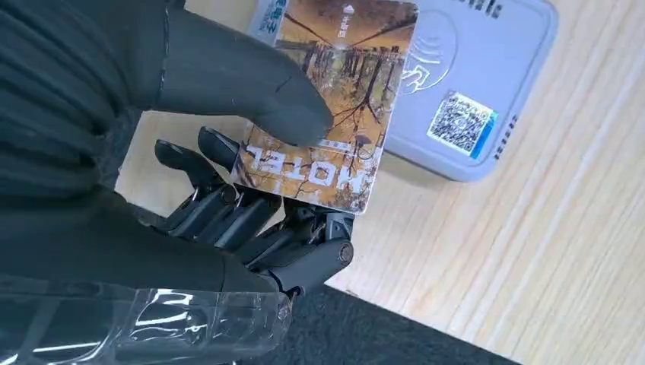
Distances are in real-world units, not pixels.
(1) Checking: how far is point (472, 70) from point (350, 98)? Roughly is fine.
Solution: Looks like 69mm.
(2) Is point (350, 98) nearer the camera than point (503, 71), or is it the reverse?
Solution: Point (350, 98).
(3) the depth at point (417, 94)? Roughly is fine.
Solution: It's 150mm away.
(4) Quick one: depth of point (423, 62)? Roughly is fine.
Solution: 149mm.
